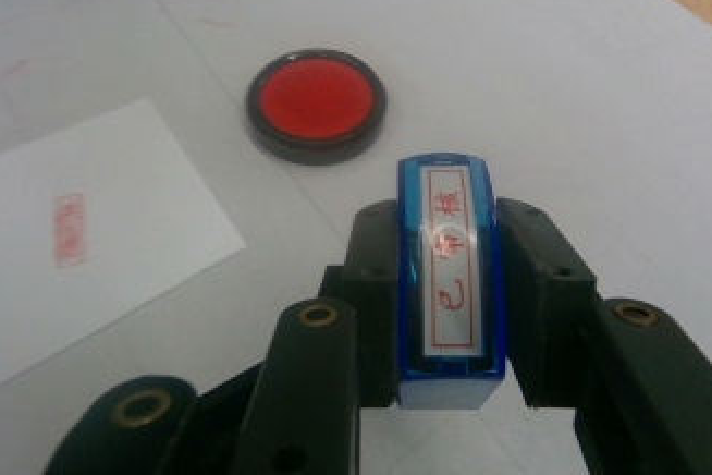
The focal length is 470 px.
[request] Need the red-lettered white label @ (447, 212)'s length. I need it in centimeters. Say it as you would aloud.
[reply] Four centimetres
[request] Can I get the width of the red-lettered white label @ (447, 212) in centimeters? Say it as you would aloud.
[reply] One centimetre
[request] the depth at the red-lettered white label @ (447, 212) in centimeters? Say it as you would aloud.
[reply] Nine centimetres
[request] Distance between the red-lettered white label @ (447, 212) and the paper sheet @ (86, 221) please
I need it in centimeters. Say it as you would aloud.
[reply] Eighteen centimetres
